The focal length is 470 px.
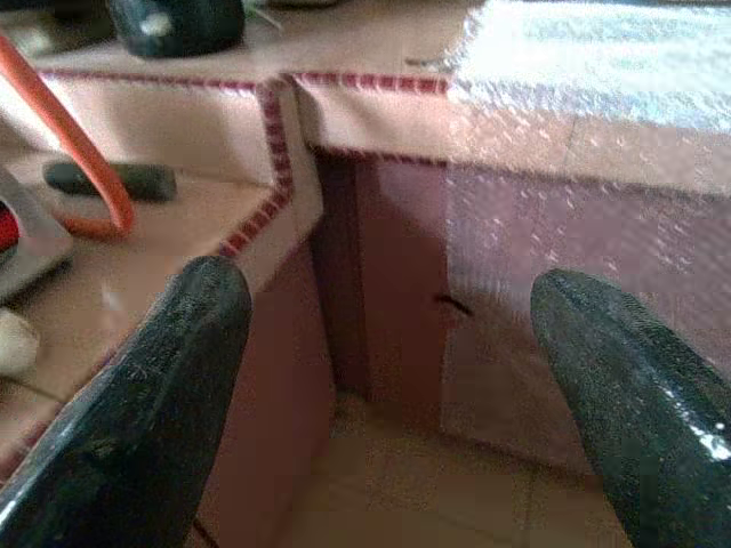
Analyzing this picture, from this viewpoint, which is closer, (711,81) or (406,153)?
(711,81)

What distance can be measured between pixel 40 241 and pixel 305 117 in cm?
27.0

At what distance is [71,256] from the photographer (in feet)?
1.423

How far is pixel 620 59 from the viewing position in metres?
0.384

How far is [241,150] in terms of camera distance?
0.484 metres

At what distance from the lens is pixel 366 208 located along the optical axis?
0.597 m

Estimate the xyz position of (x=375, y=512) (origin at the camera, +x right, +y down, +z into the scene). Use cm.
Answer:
(1.1, 44.2, 85.0)

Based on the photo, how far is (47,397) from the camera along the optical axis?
12.39 inches

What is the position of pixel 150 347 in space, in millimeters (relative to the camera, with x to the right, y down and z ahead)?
(-32, 11, 67)

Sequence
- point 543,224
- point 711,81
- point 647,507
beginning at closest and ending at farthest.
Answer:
point 647,507 → point 711,81 → point 543,224

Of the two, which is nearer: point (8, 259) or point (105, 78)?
point (8, 259)

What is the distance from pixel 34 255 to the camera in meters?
0.386

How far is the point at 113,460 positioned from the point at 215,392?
25 millimetres

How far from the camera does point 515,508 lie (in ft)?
2.754

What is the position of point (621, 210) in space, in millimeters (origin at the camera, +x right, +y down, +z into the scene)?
(229, -57, 415)

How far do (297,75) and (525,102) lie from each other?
22.8cm

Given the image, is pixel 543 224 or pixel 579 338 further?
pixel 543 224

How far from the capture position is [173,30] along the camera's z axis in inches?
19.71

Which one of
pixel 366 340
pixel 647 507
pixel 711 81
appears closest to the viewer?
pixel 647 507

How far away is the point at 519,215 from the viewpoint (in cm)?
46.2

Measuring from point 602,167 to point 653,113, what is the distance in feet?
0.175

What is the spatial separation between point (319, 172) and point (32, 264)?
33.1 centimetres
